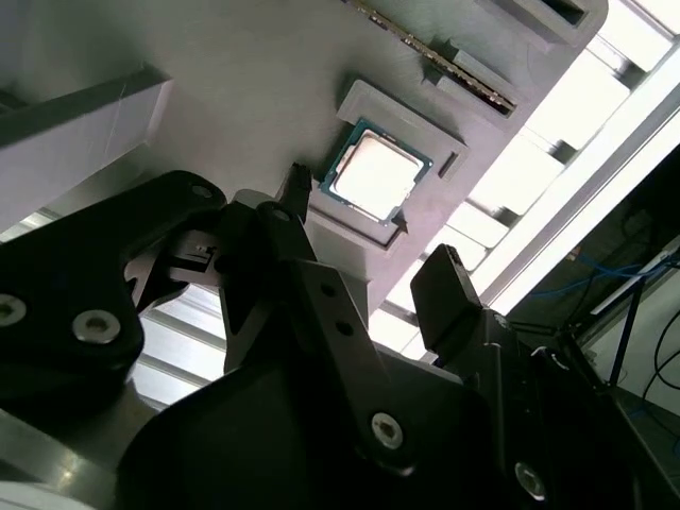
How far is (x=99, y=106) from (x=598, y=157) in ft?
0.697

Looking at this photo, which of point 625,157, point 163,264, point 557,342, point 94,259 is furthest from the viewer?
point 557,342

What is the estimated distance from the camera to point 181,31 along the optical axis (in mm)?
170

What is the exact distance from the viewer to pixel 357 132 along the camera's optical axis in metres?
0.179

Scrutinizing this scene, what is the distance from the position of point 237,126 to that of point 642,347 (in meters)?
1.407

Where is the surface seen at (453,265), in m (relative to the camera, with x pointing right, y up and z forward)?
(0.040, -0.004, 0.147)

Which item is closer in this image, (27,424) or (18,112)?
(27,424)

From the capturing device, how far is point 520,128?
187mm

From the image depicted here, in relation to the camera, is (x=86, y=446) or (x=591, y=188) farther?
(x=591, y=188)

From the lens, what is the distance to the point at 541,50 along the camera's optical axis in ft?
0.557

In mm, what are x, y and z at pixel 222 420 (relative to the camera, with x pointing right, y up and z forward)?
(-17, -25, 62)

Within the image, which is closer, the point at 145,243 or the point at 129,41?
the point at 145,243

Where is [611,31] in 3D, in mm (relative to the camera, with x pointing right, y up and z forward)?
(112, 91, 171)

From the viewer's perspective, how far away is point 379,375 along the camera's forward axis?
74mm

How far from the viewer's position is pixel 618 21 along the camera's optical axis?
17.0cm

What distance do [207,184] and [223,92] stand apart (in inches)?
3.48

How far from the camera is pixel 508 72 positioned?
17.5 cm

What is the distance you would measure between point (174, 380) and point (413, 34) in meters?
0.254

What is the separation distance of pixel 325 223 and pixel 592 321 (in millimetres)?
1257

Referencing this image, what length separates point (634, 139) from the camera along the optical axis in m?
0.195

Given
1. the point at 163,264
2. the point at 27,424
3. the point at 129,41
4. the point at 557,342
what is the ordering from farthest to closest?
the point at 557,342 > the point at 129,41 > the point at 163,264 > the point at 27,424

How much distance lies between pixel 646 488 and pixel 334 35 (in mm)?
172

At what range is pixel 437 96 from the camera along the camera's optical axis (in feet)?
0.589
